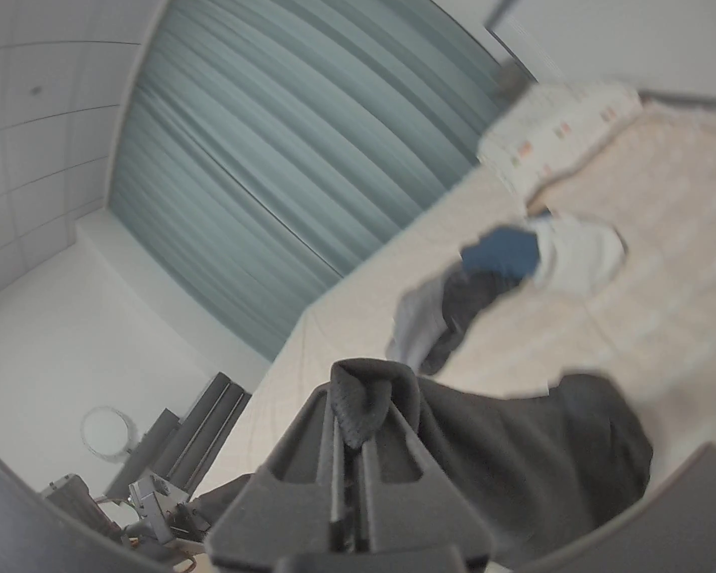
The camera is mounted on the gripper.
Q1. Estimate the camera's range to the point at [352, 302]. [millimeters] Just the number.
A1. 1210

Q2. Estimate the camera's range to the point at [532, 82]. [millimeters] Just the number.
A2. 828

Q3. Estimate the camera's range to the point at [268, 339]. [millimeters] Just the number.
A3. 2695

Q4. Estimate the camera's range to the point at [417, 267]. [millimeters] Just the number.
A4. 913

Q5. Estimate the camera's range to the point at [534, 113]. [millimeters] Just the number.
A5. 663

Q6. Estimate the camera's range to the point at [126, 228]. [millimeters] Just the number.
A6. 2324

